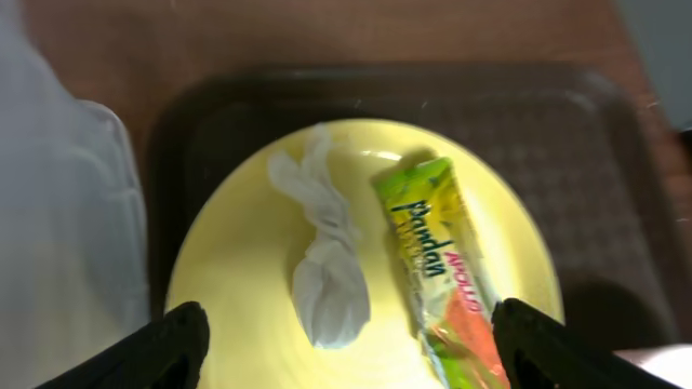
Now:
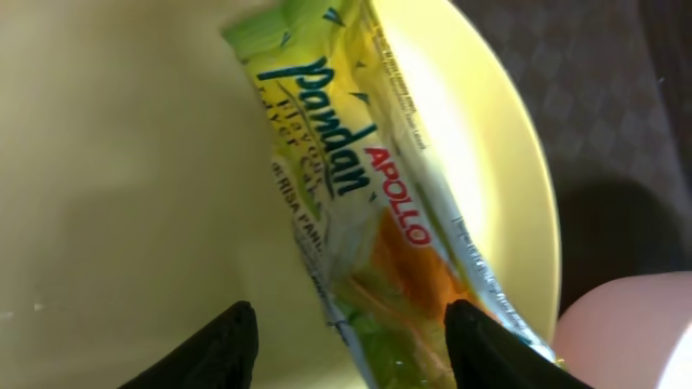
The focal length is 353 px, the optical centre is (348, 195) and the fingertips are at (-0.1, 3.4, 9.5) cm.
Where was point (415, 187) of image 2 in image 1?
[474, 278]
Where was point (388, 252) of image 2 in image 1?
[456, 314]
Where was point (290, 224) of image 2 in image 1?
[403, 294]
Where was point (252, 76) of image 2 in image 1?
[388, 209]
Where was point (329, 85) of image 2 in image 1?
[426, 215]
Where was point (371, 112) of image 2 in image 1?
[451, 233]
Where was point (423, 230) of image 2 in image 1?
[477, 303]
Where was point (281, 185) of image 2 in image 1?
[404, 270]
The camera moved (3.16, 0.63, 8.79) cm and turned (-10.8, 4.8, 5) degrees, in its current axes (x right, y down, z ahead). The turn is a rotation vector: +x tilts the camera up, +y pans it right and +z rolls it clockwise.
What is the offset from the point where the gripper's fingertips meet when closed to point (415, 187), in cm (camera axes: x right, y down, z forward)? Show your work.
Same point in image 1: (474, 278)
Lens distortion: small
With the camera's turn undone = (474, 278) rotated by (10.8, -4.8, -5) degrees = (443, 199)
Shift in x = 443 - 415 = 28 px
Pixels from centre = 443 - 348 = 95 px
Depth = (focal length * move right - pixels from centre * move ahead) / shift = (353 * 3.16 - 95 * 8.79) / 28 = (1115.48 - 835.05) / 28 = 280.43 / 28 = 10.0 cm
Right of the camera = (x - centre x) * depth / focal length = (415 - 348) * 10.0 / 353 = 1.9 cm
Down from the camera = (y - centre y) * depth / focal length = (187 - 195) * 10.0 / 353 = -0.2 cm
Offset = (right, down, depth) - fingertips = (1.9, -0.2, 10.0) - (-0.1, 3.4, 9.5) = (2.0, -3.6, 0.5) cm
If I closed now, would that point be between the fingertips? no
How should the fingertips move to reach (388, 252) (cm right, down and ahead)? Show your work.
Same point in image 1: (456, 314)
Lens distortion: small
With the camera's turn undone = (456, 314) rotated by (10.8, -4.8, -5) degrees = (427, 234)
Shift in x = 427 - 388 = 39 px
Pixels from centre = 427 - 348 = 79 px
Depth = (focal length * move right - pixels from centre * move ahead) / shift = (353 * 3.16 - 79 * 8.79) / 39 = (1115.48 - 694.41) / 39 = 421.07 / 39 = 10.8 cm
Right of the camera = (x - centre x) * depth / focal length = (388 - 348) * 10.8 / 353 = 1.2 cm
Down from the camera = (y - centre y) * depth / focal length = (252 - 195) * 10.8 / 353 = 1.7 cm
Offset = (right, down, depth) - fingertips = (1.2, 1.7, 10.8) - (-0.1, 3.4, 9.5) = (1.3, -1.7, 1.3) cm
If I closed now, would that point be between the fingertips? no
